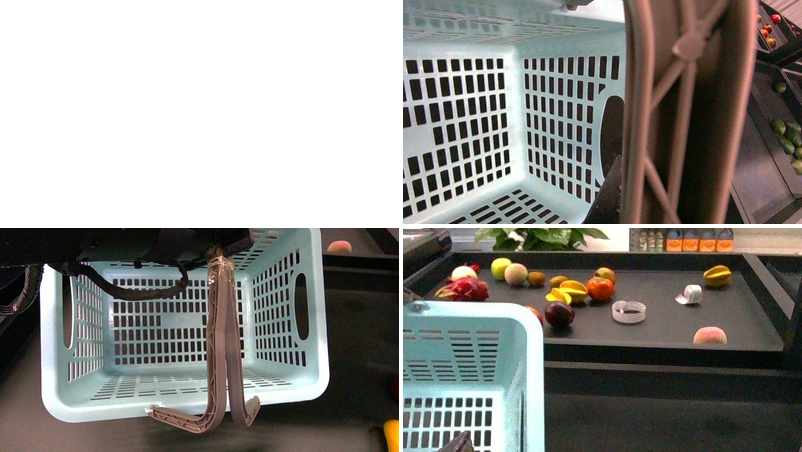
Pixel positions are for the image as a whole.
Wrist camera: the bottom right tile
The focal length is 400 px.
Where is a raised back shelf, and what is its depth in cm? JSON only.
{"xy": [655, 322], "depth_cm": 111.5}
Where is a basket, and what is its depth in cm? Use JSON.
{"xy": [406, 398], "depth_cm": 53.2}
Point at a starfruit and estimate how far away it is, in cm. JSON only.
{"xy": [717, 274], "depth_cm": 130.8}
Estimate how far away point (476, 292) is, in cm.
119.7
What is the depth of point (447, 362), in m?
0.488
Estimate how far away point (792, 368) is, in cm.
81.0
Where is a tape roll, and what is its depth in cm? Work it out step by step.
Pixel: (627, 313)
Opposite edges: (611, 312), (645, 312)
Size in the image = 645 − 611 = 34 px
Actual size ≈ 9.7 cm
Depth = focal length × actual size / size in the image = 400 × 9.7 / 34 = 114.1 cm
